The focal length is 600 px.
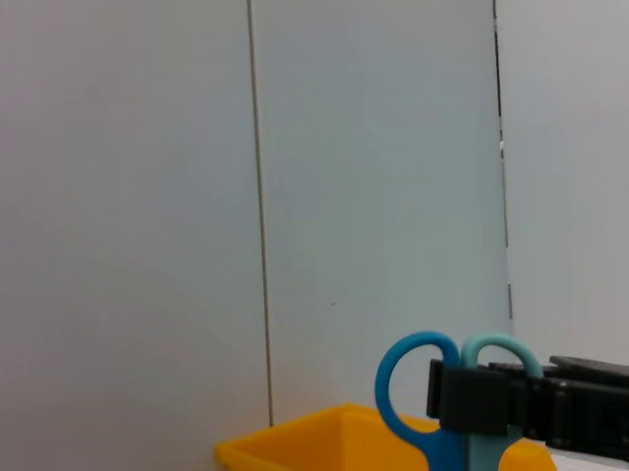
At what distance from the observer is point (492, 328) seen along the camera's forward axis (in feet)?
2.338

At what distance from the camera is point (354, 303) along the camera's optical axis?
1.773 feet

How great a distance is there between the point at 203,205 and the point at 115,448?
0.170 m

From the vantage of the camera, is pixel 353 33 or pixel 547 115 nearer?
pixel 353 33

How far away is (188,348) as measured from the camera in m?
0.417

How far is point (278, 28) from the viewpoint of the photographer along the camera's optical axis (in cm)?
48.3

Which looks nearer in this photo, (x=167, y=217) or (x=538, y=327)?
(x=167, y=217)

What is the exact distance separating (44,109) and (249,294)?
0.628ft

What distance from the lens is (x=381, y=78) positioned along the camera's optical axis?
575 mm

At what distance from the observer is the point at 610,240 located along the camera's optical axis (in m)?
0.666

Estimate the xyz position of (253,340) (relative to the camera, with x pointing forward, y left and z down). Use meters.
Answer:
(0.457, 0.042, 0.079)

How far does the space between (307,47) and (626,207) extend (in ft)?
1.303

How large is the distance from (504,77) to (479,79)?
0.054 metres

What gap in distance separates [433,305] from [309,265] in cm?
18.9

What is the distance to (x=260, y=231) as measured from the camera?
465 mm

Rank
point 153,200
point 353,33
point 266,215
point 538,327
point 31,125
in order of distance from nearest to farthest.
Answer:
point 31,125 → point 153,200 → point 266,215 → point 353,33 → point 538,327

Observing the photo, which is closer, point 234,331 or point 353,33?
point 234,331

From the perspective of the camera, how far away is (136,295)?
0.391m

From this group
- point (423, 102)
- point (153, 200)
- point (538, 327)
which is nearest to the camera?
point (153, 200)

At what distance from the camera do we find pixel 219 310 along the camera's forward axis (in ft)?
1.432

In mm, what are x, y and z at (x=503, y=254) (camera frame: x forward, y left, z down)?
(735, -240, 21)

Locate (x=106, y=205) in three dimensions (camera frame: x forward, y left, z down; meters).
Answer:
(0.378, 0.126, -0.020)

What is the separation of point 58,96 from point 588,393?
1.045ft
